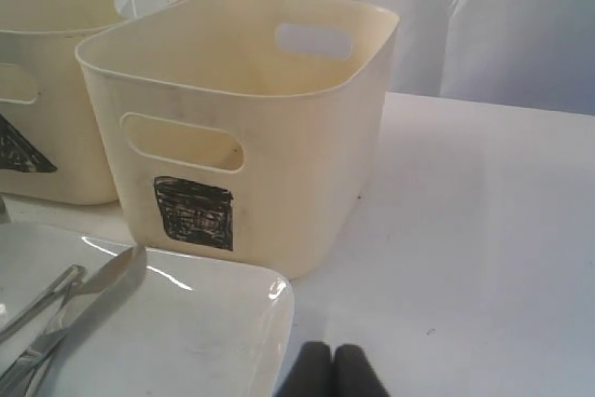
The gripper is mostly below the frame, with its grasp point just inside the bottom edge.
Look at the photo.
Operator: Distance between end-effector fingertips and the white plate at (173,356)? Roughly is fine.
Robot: Around 229 mm to the white plate at (173,356).
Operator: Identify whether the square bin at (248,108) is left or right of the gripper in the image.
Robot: I'd say left.
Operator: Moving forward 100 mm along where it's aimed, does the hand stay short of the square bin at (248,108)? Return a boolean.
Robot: true
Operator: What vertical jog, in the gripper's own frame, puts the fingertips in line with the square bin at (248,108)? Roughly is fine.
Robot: The gripper's vertical error to the square bin at (248,108), expressed in its own frame, is 35 mm up.
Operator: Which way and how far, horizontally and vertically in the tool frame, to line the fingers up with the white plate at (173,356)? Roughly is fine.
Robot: Shift 94 mm to the left and 110 mm down.
